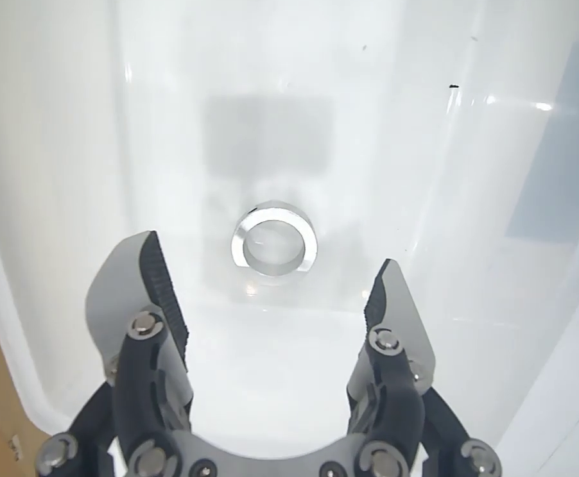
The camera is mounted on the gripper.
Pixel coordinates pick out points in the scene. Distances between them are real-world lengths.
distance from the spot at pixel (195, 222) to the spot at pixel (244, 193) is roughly 4 centimeters
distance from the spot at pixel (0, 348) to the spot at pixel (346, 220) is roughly 23 centimeters
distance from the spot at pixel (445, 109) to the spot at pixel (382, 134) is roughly 3 centimeters
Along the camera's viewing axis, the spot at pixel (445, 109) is 17 centimeters out.
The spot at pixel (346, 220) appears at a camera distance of 19 centimeters.
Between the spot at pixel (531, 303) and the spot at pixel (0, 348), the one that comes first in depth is the spot at pixel (0, 348).
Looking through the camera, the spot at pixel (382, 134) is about 17 centimeters away.
